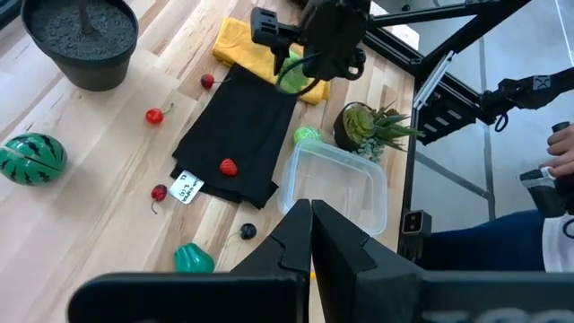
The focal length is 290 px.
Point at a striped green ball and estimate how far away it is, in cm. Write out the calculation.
Position in the image: (32, 153)
Endpoints: (33, 133), (33, 185)
Size in the image = 185 - 133 = 52 px
True size ≈ 6.0 cm
Depth = focal length * true size / size in the image = 290 * 6.0 / 52 = 33.5 cm
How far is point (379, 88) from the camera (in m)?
0.71
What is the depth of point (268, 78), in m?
0.56
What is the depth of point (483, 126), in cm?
244.5
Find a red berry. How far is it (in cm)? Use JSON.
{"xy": [228, 167], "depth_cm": 45.4}
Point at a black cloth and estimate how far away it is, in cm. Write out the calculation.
Position in the image: (238, 130)
Endpoints: (199, 117), (276, 161)
Size in the image = sqrt((276 - 199)^2 + (161 - 117)^2) = 89 px
True size ≈ 14.6 cm
Depth = focal length * true size / size in the image = 290 * 14.6 / 89 = 47.6 cm
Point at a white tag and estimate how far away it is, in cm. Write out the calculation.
Position in the image: (186, 187)
Endpoints: (177, 198), (193, 176)
Size in the image = sqrt((193 - 177)^2 + (198 - 176)^2) = 27 px
True size ≈ 4.1 cm
Depth = focal length * true size / size in the image = 290 * 4.1 / 27 = 44.0 cm
